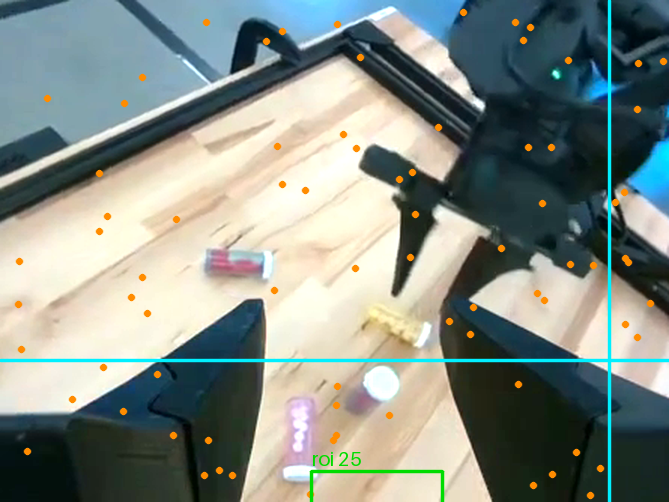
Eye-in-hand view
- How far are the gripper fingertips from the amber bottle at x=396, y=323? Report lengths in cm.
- around 40.3 centimeters
